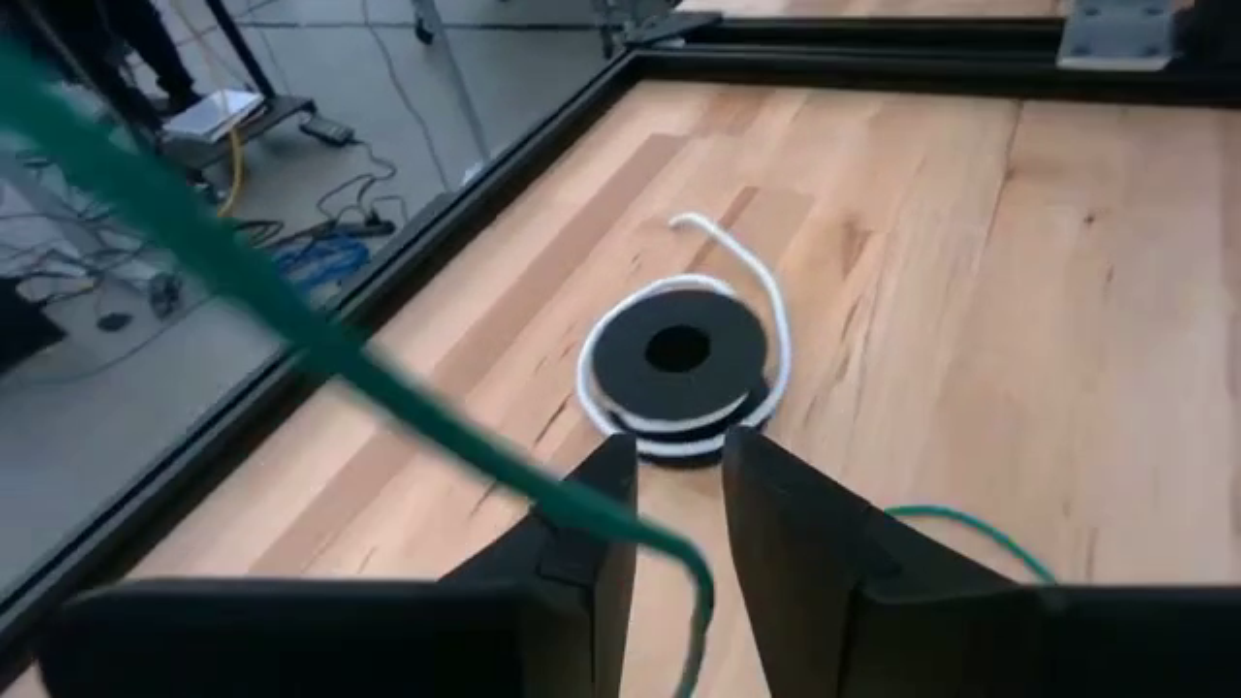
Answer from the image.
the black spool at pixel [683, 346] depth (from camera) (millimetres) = 251
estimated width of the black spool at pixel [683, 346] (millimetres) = 63
